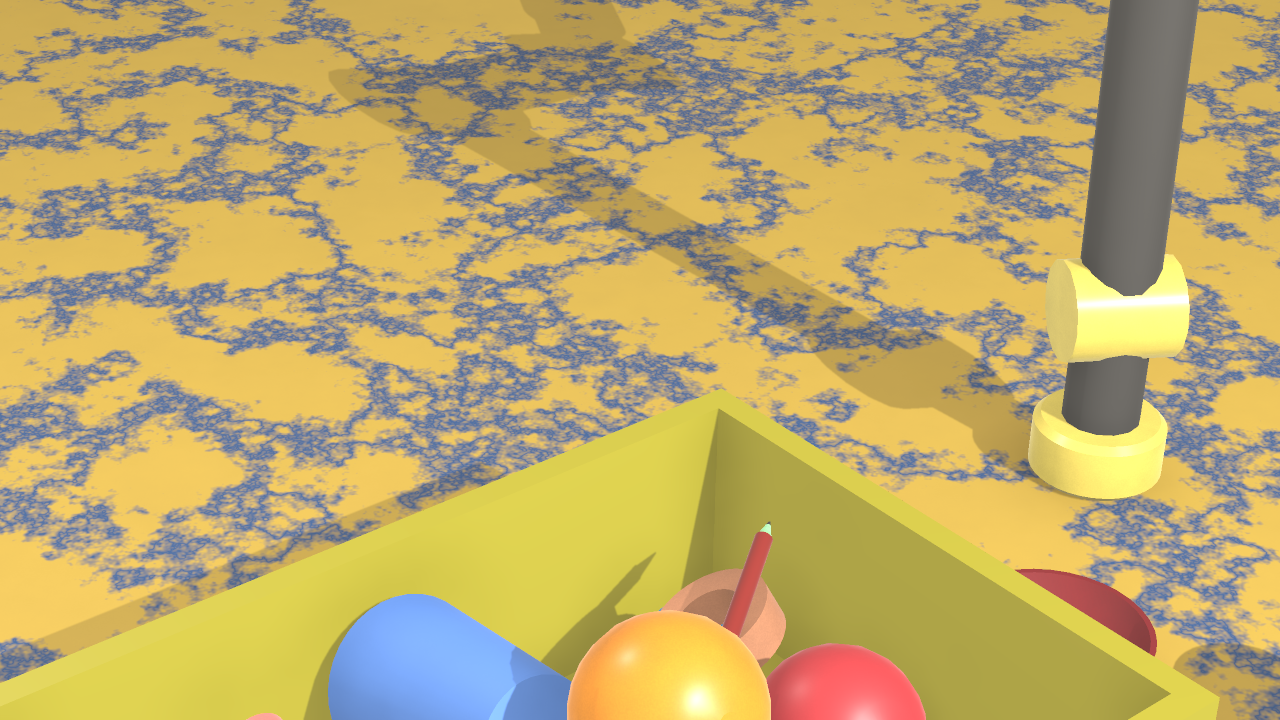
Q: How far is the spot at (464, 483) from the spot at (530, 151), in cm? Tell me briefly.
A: Estimated: 44.2 centimetres.
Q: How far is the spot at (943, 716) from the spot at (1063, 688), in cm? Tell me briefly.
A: Estimated: 8.4 centimetres.
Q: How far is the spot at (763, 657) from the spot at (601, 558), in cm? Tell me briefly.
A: Estimated: 11.6 centimetres.
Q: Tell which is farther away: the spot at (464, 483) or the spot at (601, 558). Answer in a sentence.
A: I think the spot at (464, 483).
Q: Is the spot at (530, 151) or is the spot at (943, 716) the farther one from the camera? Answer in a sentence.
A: The spot at (530, 151) is more distant.
